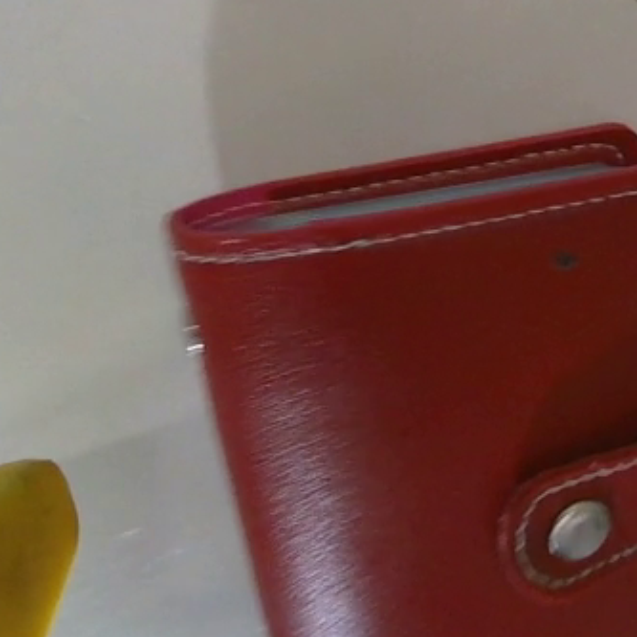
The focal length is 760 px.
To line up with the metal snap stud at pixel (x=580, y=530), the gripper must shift right.
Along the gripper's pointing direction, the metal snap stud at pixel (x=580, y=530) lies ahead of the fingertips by 1.0 cm.
